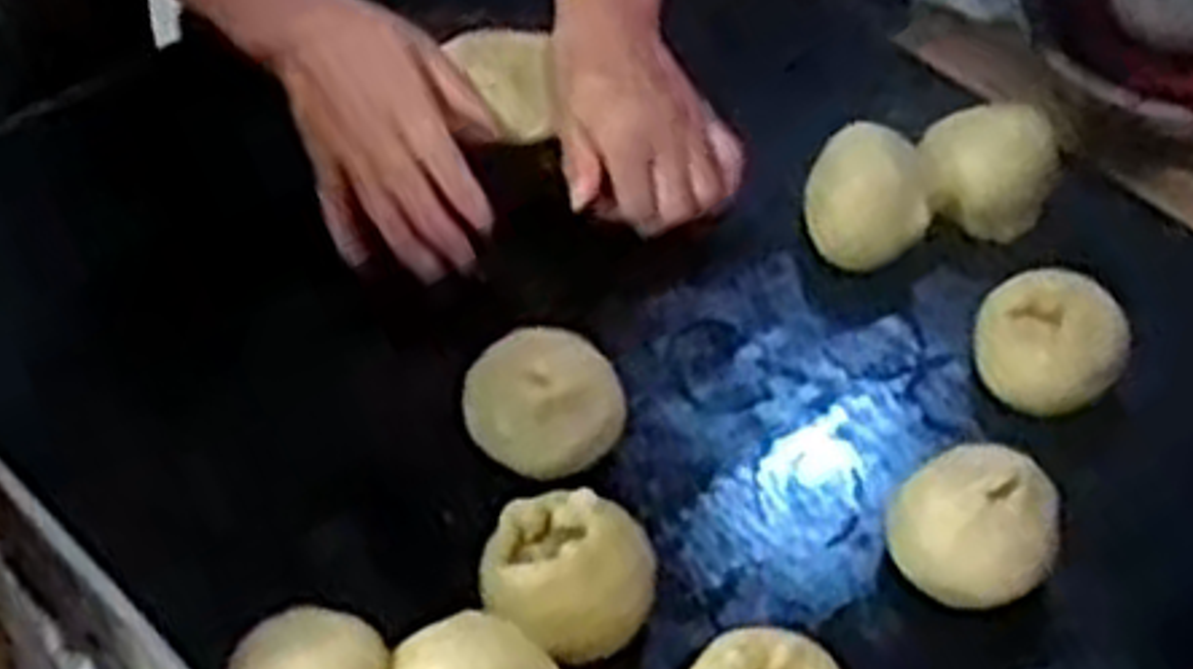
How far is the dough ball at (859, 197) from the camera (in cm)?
98.1
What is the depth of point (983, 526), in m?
0.804
